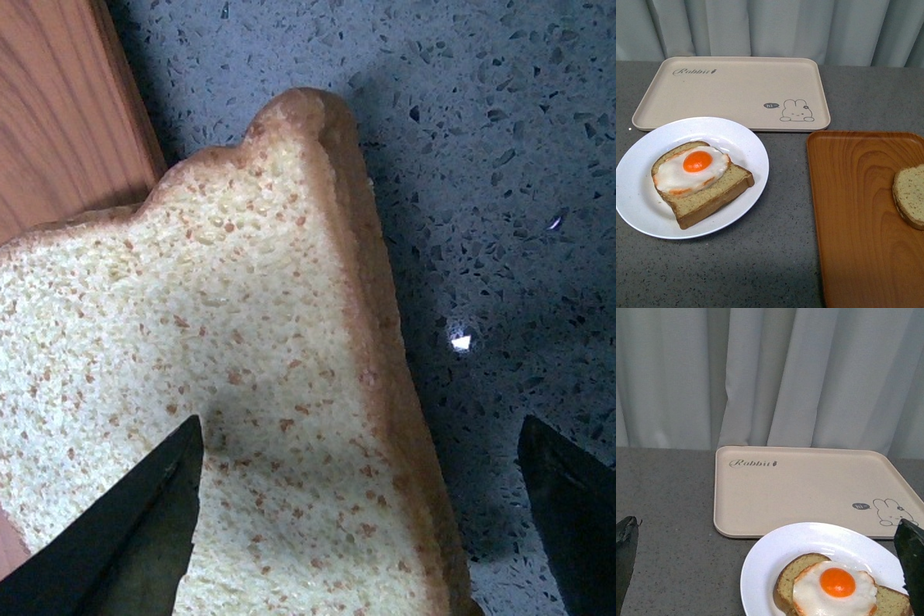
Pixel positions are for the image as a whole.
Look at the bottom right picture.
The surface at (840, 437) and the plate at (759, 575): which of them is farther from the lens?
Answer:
surface at (840, 437)
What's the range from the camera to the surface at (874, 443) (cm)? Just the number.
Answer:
74.2
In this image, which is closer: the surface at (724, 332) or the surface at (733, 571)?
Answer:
surface at (733, 571)
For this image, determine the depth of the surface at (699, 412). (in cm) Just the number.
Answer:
63.8
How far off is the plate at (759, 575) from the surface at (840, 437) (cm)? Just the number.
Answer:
42.1
